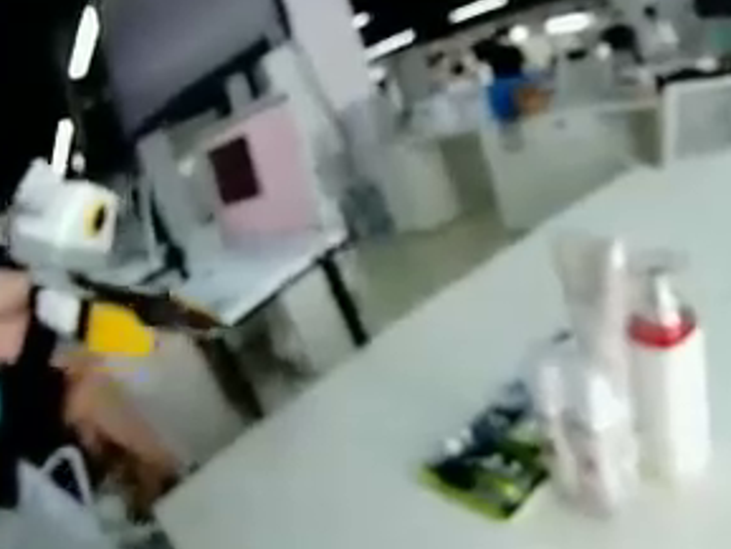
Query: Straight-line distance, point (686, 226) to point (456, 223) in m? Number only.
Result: 3.43
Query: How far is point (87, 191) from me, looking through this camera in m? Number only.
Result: 0.36
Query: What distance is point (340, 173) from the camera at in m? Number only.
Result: 4.31
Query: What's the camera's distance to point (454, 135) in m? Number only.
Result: 3.49
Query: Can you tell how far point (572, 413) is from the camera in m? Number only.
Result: 0.30
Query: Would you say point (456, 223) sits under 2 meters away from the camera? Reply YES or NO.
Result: NO
